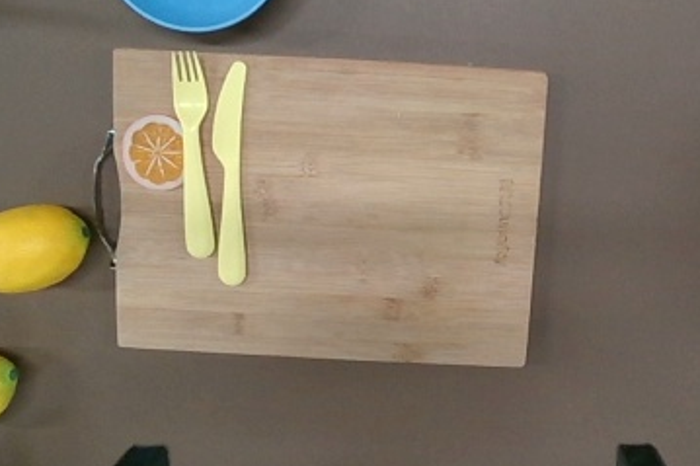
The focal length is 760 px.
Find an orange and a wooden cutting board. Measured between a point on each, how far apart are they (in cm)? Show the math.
Orange: pixel (153, 139), depth: about 57.6 cm
Wooden cutting board: pixel (390, 176), depth: about 58.7 cm
Difference across the image: about 18.3 cm
Depth difference = 58.7 - 57.6 = 1.1 cm
Straight-line distance = sqrt(difference across the image^2 + depth difference^2) = sqrt(18.3^2 + 1.1^2) = 18.3 cm
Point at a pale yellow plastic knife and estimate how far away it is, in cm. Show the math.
Pixel: (227, 129)
Edges: (228, 283), (230, 67)
Span in pixels = sqrt((230 - 228)^2 + (283 - 67)^2) = 216 px
Physical span: about 16.8 cm
Depth = focal length * physical span / span in pixels = 760 * 16.8 / 216 = 59.1 cm
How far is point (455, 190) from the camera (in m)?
0.590
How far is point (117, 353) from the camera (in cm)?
61.6
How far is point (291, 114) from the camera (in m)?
0.578
